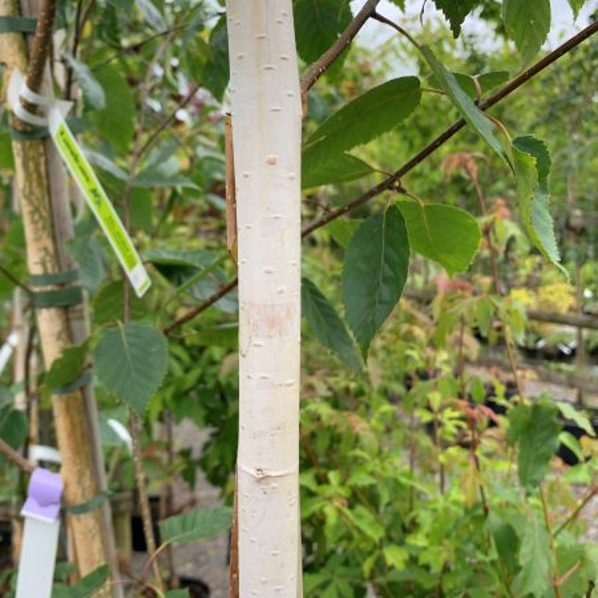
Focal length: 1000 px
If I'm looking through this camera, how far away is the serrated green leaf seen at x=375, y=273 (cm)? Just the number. 50.3
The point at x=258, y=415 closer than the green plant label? Yep.
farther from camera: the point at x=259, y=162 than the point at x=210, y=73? Nope.
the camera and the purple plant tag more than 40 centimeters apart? Yep.
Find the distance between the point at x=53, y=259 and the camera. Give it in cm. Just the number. 65.0
